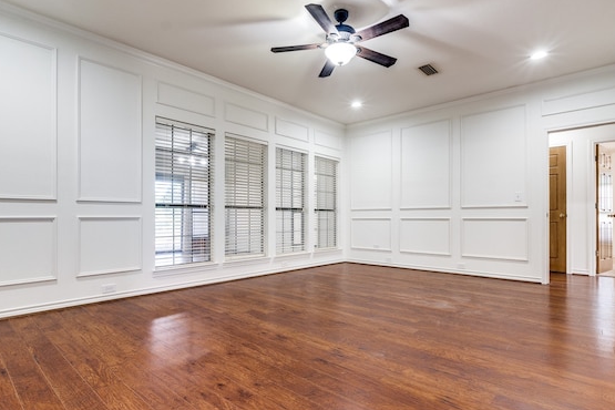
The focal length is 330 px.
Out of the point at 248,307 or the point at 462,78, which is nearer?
the point at 248,307

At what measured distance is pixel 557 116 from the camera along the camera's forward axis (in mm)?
4613

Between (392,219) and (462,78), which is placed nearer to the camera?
(462,78)

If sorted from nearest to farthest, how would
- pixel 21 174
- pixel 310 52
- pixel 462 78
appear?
1. pixel 21 174
2. pixel 310 52
3. pixel 462 78

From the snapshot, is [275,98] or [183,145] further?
[275,98]

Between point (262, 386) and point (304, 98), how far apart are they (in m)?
4.57

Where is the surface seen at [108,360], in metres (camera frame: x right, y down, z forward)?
(-1.26, 0.99, 2.11)

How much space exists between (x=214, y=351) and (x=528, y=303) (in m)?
3.24

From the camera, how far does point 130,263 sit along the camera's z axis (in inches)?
151

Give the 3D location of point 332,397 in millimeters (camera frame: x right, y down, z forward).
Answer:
(129, 973, 1663)

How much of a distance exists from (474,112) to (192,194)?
4.50 metres

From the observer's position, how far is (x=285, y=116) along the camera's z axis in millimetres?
5778

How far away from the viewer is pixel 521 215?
191 inches

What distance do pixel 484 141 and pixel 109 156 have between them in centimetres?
522

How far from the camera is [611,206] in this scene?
6288mm

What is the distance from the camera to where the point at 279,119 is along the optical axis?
5.68 meters

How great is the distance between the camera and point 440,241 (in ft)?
18.5

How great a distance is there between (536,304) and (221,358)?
128 inches

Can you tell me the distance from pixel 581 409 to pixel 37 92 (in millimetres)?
4728

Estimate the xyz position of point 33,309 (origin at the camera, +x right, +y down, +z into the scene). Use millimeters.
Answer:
(-2582, 991, 3164)

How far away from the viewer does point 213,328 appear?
2.73 meters

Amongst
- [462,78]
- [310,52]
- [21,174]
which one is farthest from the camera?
[462,78]

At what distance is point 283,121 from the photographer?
5.74 m
